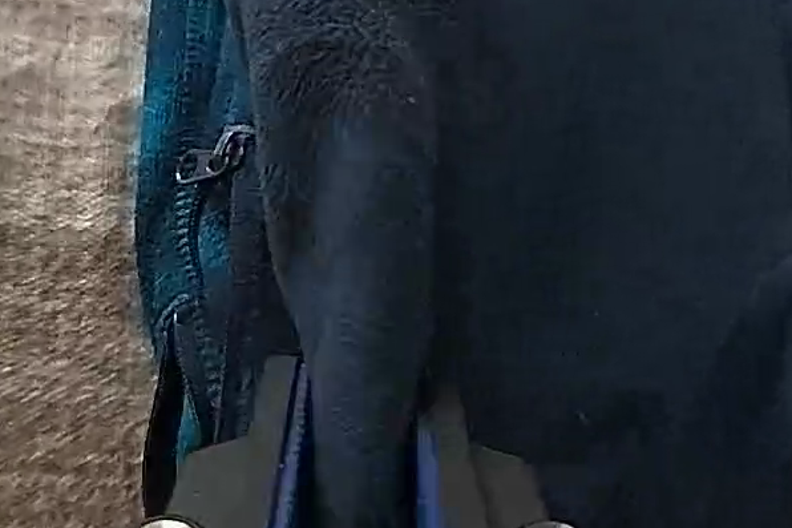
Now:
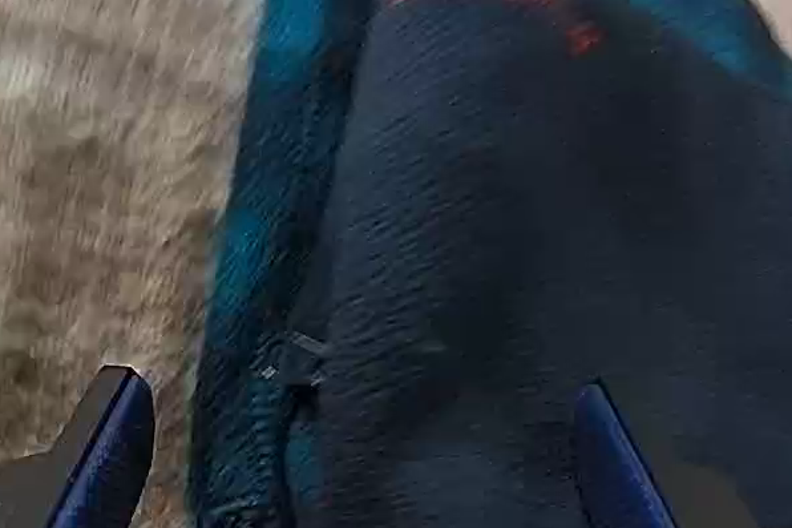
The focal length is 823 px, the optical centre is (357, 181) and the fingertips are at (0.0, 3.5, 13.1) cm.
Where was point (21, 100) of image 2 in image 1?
out of view
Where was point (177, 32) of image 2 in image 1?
out of view
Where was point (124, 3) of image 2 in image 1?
out of view
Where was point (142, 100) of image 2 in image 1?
[65, 34]
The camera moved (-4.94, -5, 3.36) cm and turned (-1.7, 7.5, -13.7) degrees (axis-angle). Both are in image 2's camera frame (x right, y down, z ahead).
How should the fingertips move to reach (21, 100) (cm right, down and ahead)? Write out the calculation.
Match in image 1: out of view, so can't triangulate
Depth by eye ≈ 14.8 cm
Right of the camera ≈ -6.4 cm
Down from the camera ≈ -1.6 cm
Offset = (right, down, depth) - fingertips = (-6.4, -1.6, 14.8) - (0.0, 3.5, 13.1) = (-6.4, -5.1, 1.7) cm
Between the fingers? no
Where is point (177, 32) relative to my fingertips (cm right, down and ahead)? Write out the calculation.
Match in image 1: out of view, so can't triangulate
Depth by eye ≈ 17.5 cm
Right of the camera ≈ -3.9 cm
Down from the camera ≈ -3.3 cm
Offset = (right, down, depth) - fingertips = (-3.9, -3.3, 17.5) - (0.0, 3.5, 13.1) = (-3.9, -6.8, 4.4) cm
Between the fingers? no
